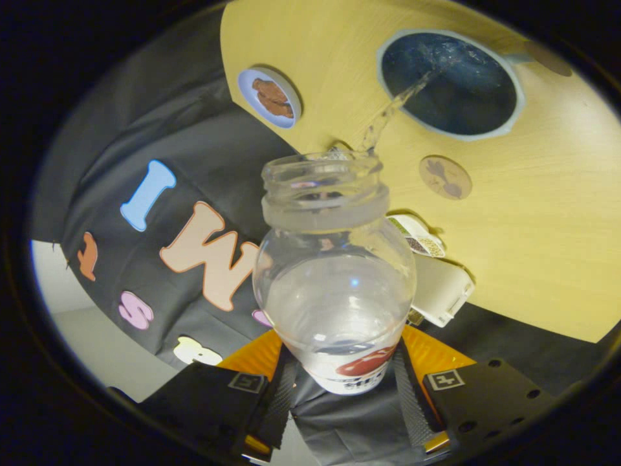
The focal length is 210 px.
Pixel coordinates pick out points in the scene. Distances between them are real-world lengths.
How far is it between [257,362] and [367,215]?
9.6cm

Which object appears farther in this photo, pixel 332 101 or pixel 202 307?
pixel 202 307

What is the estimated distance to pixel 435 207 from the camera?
1.121ft

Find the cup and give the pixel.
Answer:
(451,84)

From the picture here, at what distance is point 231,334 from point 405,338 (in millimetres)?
827

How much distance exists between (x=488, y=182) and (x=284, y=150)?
64.5cm

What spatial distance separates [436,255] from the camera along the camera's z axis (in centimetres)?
42.4

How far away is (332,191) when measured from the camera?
66mm

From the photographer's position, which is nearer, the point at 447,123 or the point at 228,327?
the point at 447,123

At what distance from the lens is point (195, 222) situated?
2.193ft

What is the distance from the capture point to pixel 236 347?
728 millimetres

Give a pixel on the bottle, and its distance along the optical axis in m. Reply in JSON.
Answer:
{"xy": [335, 272], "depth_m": 0.071}

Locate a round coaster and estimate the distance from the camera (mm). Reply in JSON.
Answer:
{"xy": [444, 177], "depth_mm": 256}

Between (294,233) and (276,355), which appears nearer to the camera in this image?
(294,233)

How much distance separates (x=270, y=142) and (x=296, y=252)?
727 millimetres

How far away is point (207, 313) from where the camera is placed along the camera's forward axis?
69.8 cm

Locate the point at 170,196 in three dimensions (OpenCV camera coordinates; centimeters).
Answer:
(-52.4, -15.5, 64.6)

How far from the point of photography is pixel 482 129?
3.00 inches

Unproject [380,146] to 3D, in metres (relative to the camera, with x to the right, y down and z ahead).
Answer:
(0.108, -0.163, 0.305)

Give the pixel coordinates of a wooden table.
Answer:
[544, 226]

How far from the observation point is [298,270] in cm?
7.3
